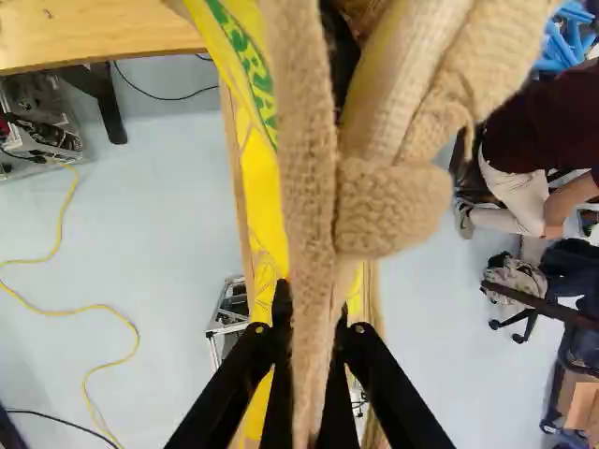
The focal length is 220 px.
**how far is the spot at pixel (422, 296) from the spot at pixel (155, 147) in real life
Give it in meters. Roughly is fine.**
1.8 metres

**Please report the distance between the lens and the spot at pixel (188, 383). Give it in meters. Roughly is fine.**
1.3 metres

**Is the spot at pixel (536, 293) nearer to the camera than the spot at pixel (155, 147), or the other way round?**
the spot at pixel (155, 147)

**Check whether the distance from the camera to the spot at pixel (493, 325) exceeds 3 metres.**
nope

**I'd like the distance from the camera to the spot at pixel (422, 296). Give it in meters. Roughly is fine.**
1.6 metres

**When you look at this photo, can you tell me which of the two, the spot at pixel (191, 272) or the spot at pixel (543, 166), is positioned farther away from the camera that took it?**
the spot at pixel (191, 272)

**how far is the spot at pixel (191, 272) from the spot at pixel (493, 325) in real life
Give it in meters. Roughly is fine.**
2.2 metres

